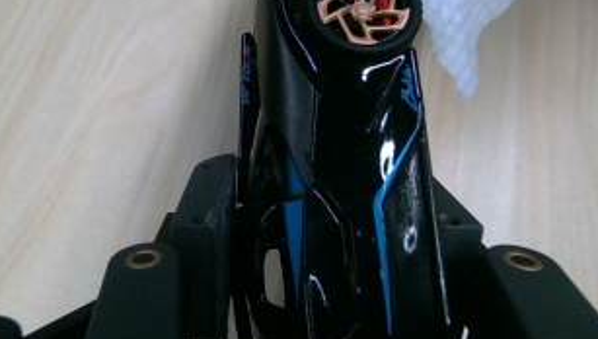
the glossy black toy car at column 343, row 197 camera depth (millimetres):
69
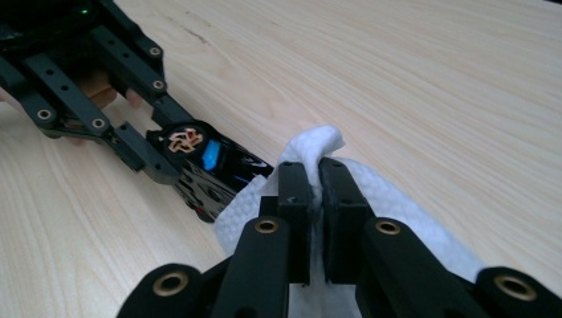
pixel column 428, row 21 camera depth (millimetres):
328
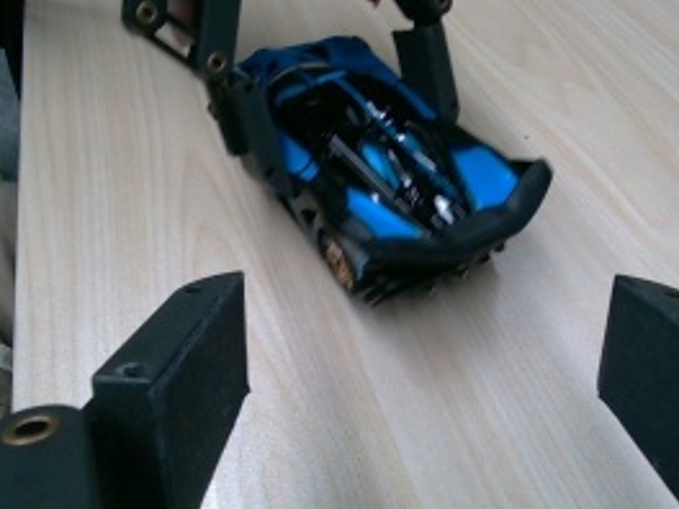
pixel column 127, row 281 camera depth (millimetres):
201
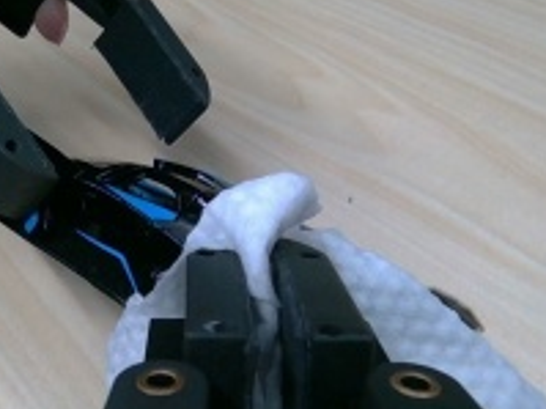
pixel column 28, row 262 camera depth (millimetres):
205
